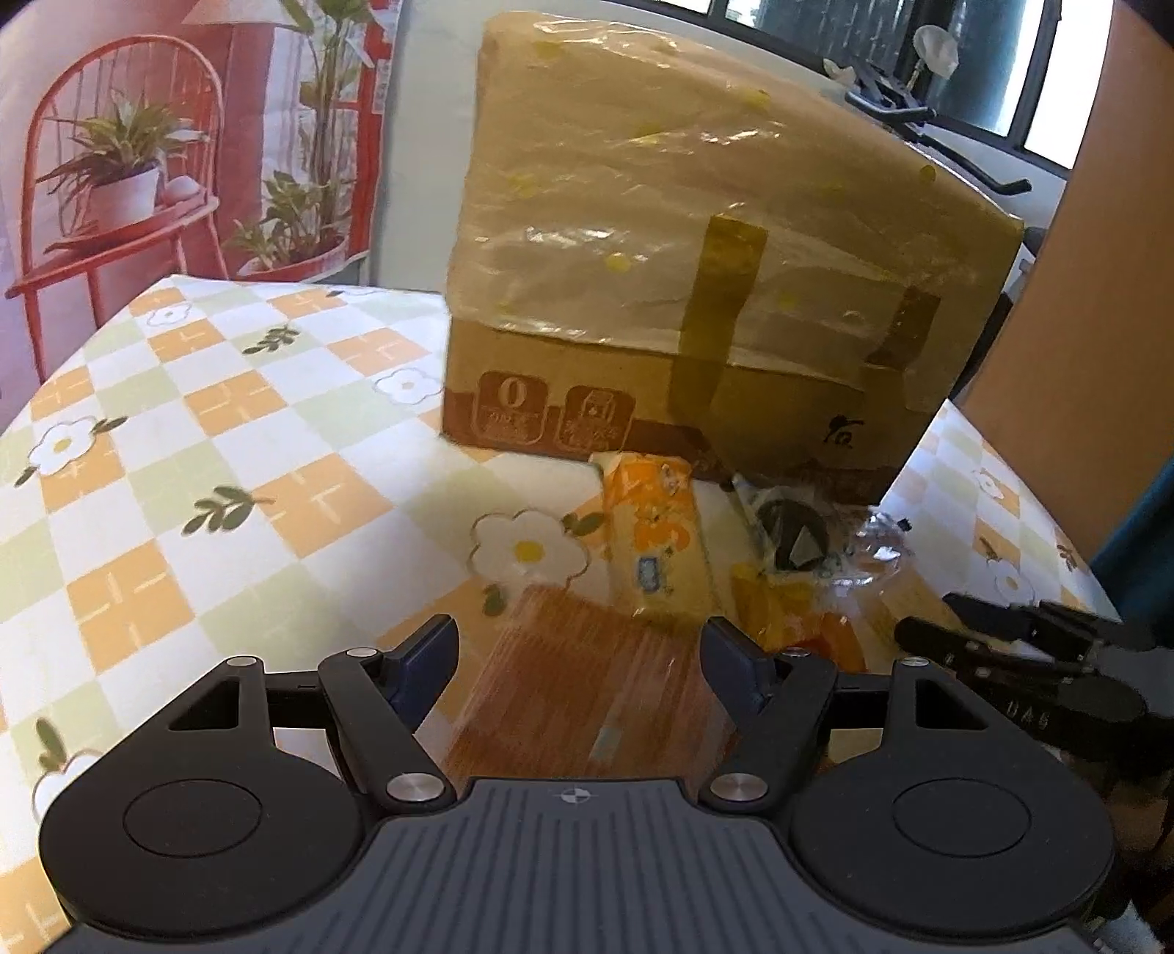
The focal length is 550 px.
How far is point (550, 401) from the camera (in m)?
0.28
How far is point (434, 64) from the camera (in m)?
1.09
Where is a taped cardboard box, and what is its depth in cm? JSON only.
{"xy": [698, 263], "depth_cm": 22.2}
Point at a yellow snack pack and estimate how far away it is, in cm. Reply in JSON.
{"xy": [658, 555], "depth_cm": 23.1}
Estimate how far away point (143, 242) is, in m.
0.63
